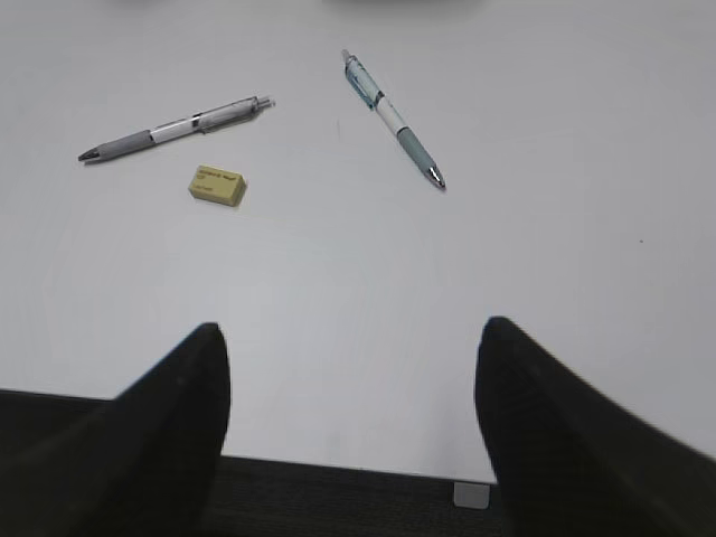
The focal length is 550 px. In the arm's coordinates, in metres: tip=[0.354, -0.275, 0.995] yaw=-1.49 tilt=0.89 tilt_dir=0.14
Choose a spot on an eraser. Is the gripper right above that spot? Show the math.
Eraser: at (218, 185)
Going straight down, the gripper lands at: (374, 461)
Error right in the image ≈ -0.104 m
Error up in the image ≈ 0.181 m
Image right, in the arm's axes = (cos(yaw), sin(yaw)) = (cos(-1.49), sin(-1.49)) = (0.081, -0.997)
Image up, in the arm's axes = (-sin(yaw), cos(yaw)) = (0.997, 0.081)
Move = error right · image right + error up · image up = -0.104 · (0.081, -0.997) + 0.181 · (0.997, 0.081) = (0.172, 0.118) m
New position = tip + move = (0.354, -0.275) + (0.172, 0.118) = (0.526, -0.157) m
Distance to move = √(0.172² + 0.118²) = 0.209 m
Lined up (within 0.02 m)? 0.209 ≥ 0.02, so no
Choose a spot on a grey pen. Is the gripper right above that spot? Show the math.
Grey pen: at (178, 126)
Going straight down, the gripper lands at: (374, 461)
Error right in the image ≈ -0.139 m
Error up in the image ≈ 0.233 m
Image right, in the arm's axes = (cos(yaw), sin(yaw)) = (cos(-1.49), sin(-1.49)) = (0.081, -0.997)
Image up, in the arm's axes = (-sin(yaw), cos(yaw)) = (0.997, 0.081)
Move = error right · image right + error up · image up = -0.139 · (0.081, -0.997) + 0.233 · (0.997, 0.081) = (0.221, 0.157) m
New position = tip + move = (0.354, -0.275) + (0.221, 0.157) = (0.575, -0.118) m
Distance to move = √(0.221² + 0.157²) = 0.271 m
Lined up (within 0.02 m)? 0.271 ≥ 0.02, so no
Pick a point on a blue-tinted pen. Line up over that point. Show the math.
Blue-tinted pen: at (394, 118)
Going straight down, the gripper lands at: (374, 461)
Error right in the image ≈ 0.021 m
Error up in the image ≈ 0.237 m
Image right, in the arm's axes = (cos(yaw), sin(yaw)) = (cos(-1.49), sin(-1.49)) = (0.081, -0.997)
Image up, in the arm's axes = (-sin(yaw), cos(yaw)) = (0.997, 0.081)
Move = error right · image right + error up · image up = 0.021 · (0.081, -0.997) + 0.237 · (0.997, 0.081) = (0.238, -0.002) m
New position = tip + move = (0.354, -0.275) + (0.238, -0.002) = (0.592, -0.277) m
Distance to move = √(0.238² + (-0.002)²) = 0.238 m
Lined up before the move (within 0.02 m)? 0.238 ≥ 0.02, so no
